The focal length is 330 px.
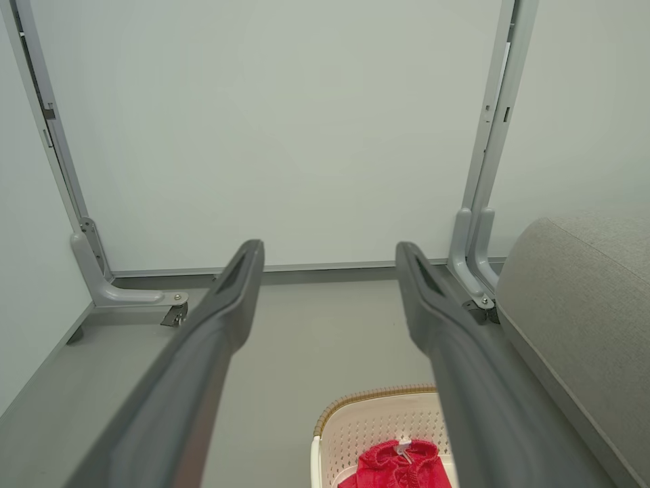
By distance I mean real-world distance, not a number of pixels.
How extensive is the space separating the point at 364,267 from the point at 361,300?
0.310 feet

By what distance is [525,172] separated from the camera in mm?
860

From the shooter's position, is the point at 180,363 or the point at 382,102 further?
the point at 382,102

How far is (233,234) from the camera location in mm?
851

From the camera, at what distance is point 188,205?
802mm

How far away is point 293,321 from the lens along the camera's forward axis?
2.739ft

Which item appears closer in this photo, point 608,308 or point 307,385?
point 608,308

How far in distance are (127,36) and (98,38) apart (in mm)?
57

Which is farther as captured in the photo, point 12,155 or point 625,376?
point 12,155

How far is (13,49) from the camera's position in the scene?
1.687 feet

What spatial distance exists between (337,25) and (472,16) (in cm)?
28.8

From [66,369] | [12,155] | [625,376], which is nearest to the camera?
[625,376]

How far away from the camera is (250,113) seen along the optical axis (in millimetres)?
716

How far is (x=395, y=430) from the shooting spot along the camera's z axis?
1.715 feet

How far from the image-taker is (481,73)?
0.733m

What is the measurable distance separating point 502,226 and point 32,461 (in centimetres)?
114.8

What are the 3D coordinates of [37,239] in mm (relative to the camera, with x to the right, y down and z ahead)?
(-528, -8, 586)

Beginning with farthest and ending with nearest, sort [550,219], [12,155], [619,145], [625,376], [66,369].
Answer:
[619,145] > [66,369] > [550,219] > [12,155] > [625,376]

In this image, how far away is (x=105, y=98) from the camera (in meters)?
0.667

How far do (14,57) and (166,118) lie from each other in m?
0.263

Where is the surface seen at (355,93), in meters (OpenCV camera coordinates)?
(0.069, -0.332, 0.724)

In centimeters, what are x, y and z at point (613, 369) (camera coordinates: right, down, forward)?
(40.3, 17.6, 45.6)

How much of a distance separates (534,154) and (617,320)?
52.3 cm
